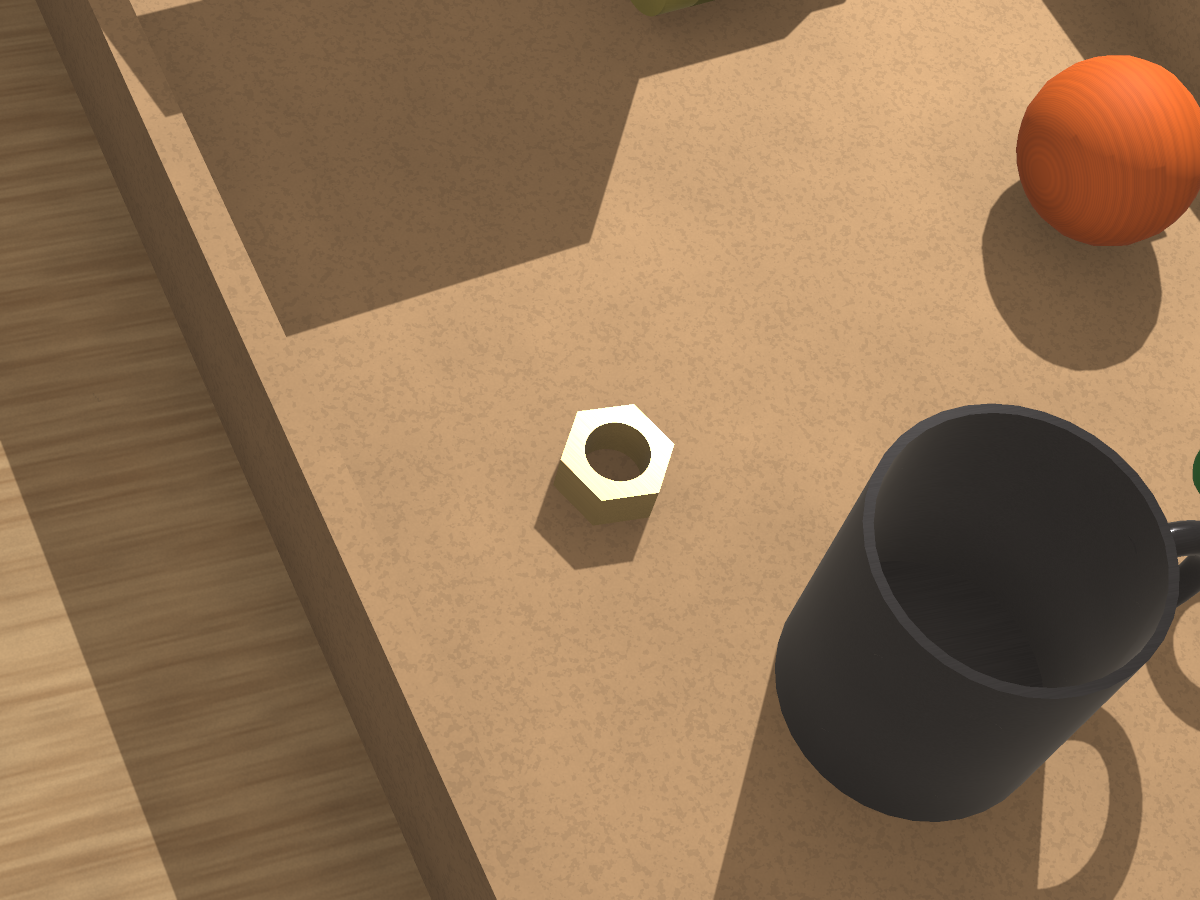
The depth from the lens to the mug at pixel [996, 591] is 61.0 cm.
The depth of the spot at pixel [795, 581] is 61.0 cm.
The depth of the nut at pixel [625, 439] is 61.6 cm.
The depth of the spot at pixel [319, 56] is 68.2 cm.
